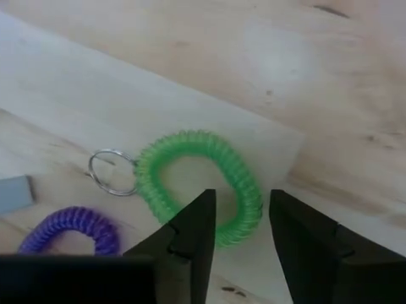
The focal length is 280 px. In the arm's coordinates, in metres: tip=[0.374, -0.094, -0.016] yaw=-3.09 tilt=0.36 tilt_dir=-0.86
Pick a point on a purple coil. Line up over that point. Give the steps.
Purple coil: pixel (74, 232)
Spot straight below the gripper: (243, 199)
Error right in the image: about -0.075 m
Error up in the image: about -0.018 m
Image right, in the arm's axes = (cos(yaw), sin(yaw)) = (cos(-3.09), sin(-3.09)) = (-0.999, -0.052)
Image up, in the arm's axes = (-sin(yaw), cos(yaw)) = (0.052, -0.999)
Move = error right * image right + error up * image up = -0.075 * (-0.999, -0.052) + (-0.018) * (0.052, -0.999) = (0.074, 0.022) m
Target = tip + move = (0.374, -0.094) + (0.074, 0.022) = (0.448, -0.072) m
Length of the move = sqrt(0.074^2 + 0.022^2) = 0.077 m
Lined up before moving (within 0.02 m)? 0.077 >= 0.02, so no
